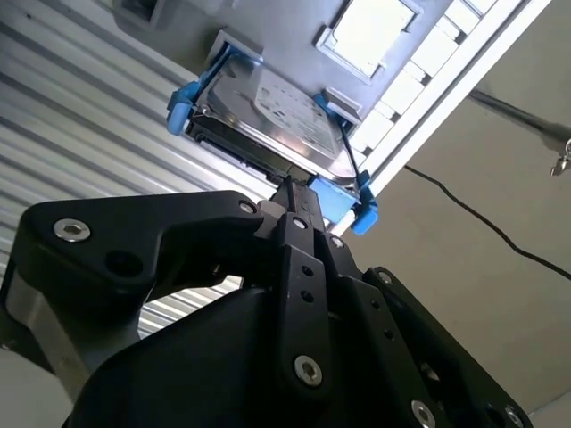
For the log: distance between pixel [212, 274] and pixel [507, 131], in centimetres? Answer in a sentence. They're about 139.7 cm apart.
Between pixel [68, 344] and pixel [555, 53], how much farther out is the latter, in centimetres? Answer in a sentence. It's 100.3 cm farther away.
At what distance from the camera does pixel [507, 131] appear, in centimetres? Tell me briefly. Maybe 121.5 cm.
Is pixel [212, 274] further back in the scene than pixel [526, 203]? no
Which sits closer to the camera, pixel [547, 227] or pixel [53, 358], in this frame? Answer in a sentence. I'd say pixel [53, 358].
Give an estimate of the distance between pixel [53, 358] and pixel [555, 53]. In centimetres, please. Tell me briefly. Estimated: 142.5 cm.
